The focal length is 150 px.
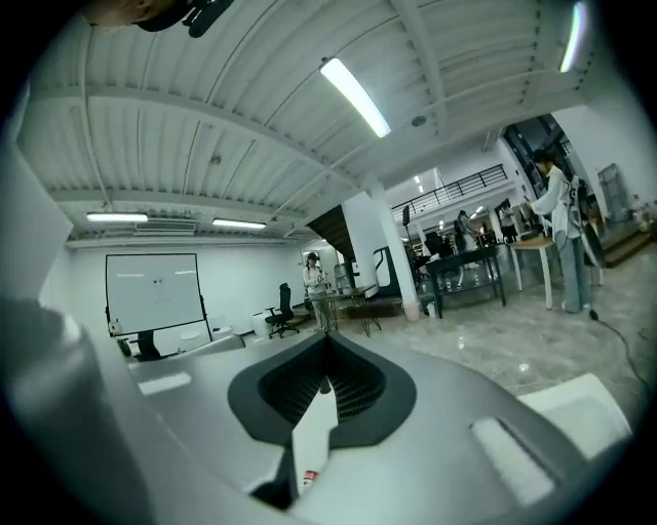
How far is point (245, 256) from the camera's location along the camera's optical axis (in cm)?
421.4

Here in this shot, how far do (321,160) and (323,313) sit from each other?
8.874 feet

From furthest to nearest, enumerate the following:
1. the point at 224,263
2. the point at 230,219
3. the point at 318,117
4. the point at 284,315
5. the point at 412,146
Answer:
the point at 224,263 > the point at 284,315 > the point at 230,219 > the point at 412,146 > the point at 318,117

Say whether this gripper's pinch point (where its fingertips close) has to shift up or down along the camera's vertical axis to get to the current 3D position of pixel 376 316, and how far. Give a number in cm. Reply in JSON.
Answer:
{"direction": "down", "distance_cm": 112.9}

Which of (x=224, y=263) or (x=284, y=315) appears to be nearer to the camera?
(x=284, y=315)

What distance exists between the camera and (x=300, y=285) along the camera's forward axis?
5.315 meters

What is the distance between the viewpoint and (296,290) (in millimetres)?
5146

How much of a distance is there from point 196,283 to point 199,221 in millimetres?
1943

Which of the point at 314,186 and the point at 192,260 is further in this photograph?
the point at 314,186

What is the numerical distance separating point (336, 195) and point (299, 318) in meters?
3.242

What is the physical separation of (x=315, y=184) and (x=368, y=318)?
2939 millimetres

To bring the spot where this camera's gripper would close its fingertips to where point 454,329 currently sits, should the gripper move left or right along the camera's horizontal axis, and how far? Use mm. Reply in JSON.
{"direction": "right", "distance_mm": 1551}

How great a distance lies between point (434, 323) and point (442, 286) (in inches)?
26.54

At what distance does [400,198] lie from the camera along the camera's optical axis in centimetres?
688.8

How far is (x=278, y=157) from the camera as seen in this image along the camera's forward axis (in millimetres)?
2044

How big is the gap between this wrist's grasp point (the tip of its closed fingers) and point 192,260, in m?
2.423

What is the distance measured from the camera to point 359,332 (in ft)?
8.117

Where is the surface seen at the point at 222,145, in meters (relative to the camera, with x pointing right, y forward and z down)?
(-1.365, 1.492, -1.443)

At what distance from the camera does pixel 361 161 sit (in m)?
2.544

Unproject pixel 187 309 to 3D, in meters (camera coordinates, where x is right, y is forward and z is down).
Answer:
(-1.805, 1.521, 0.656)

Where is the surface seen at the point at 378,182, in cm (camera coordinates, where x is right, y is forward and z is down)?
(95.3, 277.1, -147.4)

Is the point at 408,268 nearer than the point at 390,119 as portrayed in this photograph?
No

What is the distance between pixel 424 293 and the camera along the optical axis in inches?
96.62

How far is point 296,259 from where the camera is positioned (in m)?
5.441

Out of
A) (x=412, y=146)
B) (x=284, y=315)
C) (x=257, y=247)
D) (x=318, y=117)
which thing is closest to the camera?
(x=318, y=117)

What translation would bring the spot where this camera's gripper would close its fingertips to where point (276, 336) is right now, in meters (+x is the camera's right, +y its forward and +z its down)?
(-1.176, 3.084, 1.735)

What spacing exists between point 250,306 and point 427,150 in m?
5.410
